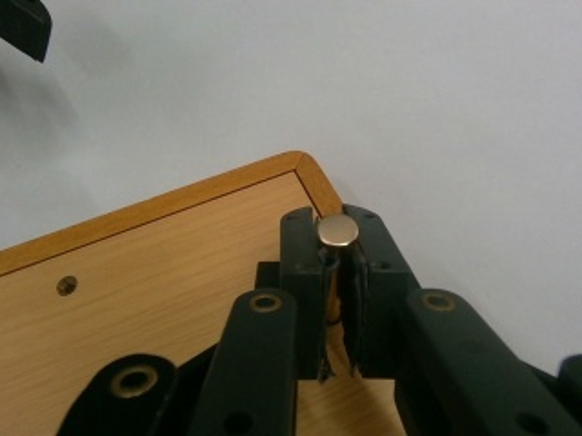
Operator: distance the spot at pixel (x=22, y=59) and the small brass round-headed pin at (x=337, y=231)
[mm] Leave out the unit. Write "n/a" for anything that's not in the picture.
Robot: 206
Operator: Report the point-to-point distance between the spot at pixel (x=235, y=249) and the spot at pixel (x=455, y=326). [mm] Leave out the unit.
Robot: 54
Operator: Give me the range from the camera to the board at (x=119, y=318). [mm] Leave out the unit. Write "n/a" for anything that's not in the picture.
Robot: 90
